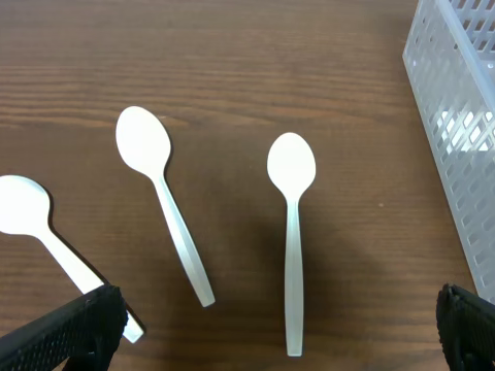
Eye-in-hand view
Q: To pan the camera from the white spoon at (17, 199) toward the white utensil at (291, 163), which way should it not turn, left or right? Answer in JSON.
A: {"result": "left"}
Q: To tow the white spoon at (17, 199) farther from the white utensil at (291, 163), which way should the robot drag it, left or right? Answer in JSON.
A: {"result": "left"}
